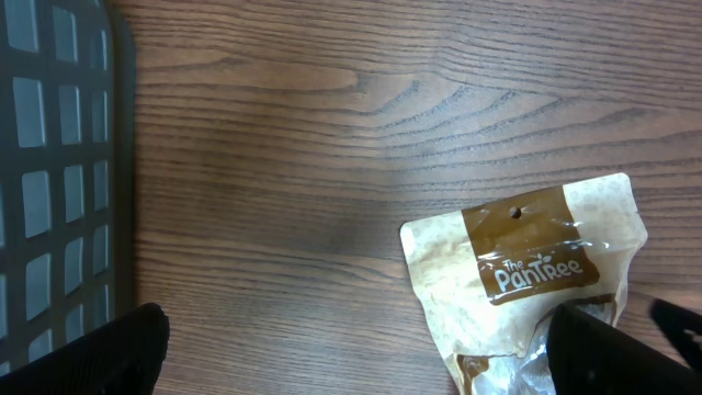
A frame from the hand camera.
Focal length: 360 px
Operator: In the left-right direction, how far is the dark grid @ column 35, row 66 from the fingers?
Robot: It comes to 12.3 cm left.
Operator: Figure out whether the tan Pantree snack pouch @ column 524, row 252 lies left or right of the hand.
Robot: The tan Pantree snack pouch @ column 524, row 252? right.
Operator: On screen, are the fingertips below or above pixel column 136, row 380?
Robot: The fingertips appear above pixel column 136, row 380 in the image.
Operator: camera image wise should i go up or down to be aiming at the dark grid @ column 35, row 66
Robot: Up, in the image.
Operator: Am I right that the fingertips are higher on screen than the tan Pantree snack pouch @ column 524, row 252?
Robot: No.
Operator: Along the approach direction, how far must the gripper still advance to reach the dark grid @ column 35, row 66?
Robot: Approx. 7.5 cm.
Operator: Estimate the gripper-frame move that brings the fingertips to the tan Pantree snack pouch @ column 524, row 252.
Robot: Shift 12.1 cm right, 7.2 cm down and 13.6 cm forward.
